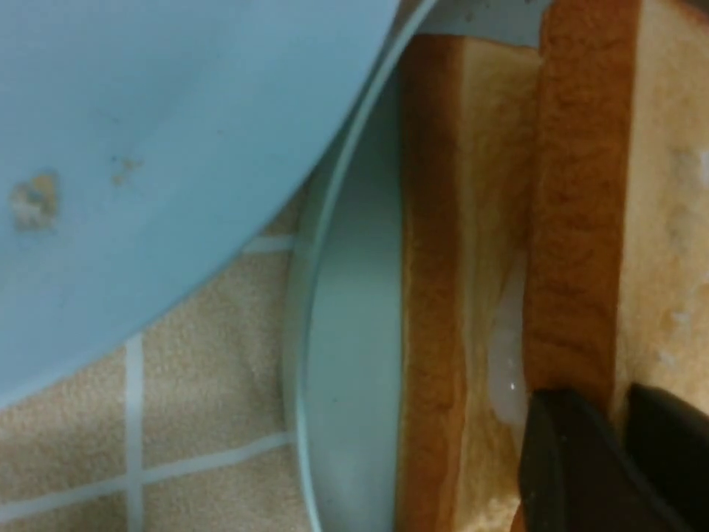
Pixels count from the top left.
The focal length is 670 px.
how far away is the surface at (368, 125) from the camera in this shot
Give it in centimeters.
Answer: ~12.8 cm.
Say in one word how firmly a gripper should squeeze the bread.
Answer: Gently
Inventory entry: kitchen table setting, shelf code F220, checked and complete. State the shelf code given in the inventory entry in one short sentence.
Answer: The shelf code is F220.
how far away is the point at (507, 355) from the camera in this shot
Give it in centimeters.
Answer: ~13.2 cm.
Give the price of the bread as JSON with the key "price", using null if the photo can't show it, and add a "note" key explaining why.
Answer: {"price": null, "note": "The price can't be told from the photo."}
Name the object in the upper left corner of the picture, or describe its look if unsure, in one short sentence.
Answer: It is a pale blue-white, round-edged dish, probably a plate, with a few small brownish spots.
